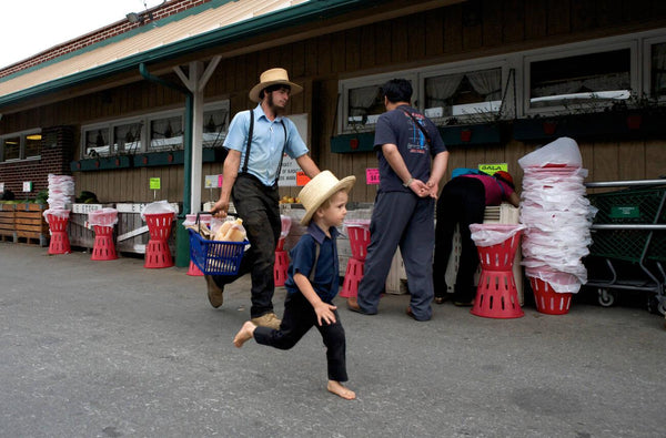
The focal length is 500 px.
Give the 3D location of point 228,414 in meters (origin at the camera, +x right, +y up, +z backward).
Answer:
(-0.49, -0.92, -2.38)

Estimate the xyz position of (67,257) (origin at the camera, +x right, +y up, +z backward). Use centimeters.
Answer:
(-476, -70, -905)

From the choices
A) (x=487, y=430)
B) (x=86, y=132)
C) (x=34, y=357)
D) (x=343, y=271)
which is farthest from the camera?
(x=86, y=132)

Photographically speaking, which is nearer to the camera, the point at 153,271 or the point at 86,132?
the point at 153,271

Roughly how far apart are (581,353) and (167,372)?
2636mm

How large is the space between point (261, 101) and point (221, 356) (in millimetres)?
2090

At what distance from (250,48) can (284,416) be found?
18.8ft

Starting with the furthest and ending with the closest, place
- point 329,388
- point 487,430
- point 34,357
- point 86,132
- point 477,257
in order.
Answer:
point 86,132, point 477,257, point 34,357, point 329,388, point 487,430

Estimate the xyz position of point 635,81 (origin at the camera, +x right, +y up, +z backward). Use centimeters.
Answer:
(323, 147, -539)

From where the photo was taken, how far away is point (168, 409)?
2426 mm

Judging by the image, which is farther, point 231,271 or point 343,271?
point 343,271

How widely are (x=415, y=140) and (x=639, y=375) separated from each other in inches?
95.1

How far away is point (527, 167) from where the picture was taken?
15.2ft

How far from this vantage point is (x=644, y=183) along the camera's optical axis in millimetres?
4344

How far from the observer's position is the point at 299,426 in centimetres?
225

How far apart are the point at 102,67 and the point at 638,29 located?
24.4 ft

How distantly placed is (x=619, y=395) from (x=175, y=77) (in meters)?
8.70

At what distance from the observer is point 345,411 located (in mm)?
2404

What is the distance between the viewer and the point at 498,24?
6176 mm

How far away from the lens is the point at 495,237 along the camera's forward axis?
433cm

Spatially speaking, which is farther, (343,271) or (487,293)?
(343,271)

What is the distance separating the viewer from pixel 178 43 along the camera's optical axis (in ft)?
22.6

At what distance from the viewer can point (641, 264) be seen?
171 inches
